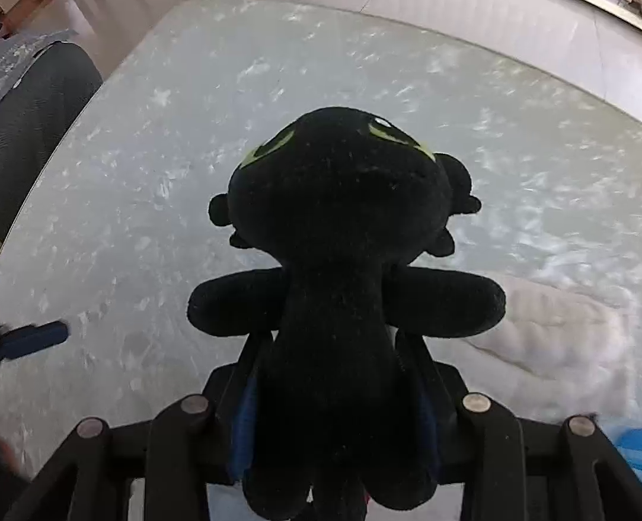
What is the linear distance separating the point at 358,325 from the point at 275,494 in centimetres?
5.5

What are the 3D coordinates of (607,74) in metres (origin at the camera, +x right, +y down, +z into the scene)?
(0.992, -0.634, 0.838)

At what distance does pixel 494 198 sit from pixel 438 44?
0.25 metres

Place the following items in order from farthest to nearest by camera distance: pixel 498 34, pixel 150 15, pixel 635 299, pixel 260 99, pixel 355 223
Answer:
pixel 150 15 → pixel 498 34 → pixel 260 99 → pixel 635 299 → pixel 355 223

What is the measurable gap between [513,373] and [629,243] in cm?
21.6

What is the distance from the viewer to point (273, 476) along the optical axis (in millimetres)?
87

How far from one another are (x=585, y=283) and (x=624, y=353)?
0.09m

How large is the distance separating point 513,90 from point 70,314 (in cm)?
58.9

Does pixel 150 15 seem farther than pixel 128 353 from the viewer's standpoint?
Yes

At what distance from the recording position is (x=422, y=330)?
0.11m

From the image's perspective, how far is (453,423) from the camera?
2.90 inches

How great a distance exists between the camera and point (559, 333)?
273 millimetres

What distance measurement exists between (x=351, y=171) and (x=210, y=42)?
19.11 inches

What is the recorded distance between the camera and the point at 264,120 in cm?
38.3

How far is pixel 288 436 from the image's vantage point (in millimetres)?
88

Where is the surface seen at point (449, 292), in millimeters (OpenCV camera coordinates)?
(39, 10, 104)

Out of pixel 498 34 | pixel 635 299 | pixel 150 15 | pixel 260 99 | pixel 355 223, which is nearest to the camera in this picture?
pixel 355 223

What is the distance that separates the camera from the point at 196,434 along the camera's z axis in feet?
0.23

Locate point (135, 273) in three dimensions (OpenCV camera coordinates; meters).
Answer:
(-0.190, 0.015, 0.337)

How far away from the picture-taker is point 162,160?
14.91 inches

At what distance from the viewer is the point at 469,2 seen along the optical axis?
0.98 metres

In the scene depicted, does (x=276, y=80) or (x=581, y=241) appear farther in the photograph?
(x=276, y=80)

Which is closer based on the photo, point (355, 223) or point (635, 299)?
point (355, 223)
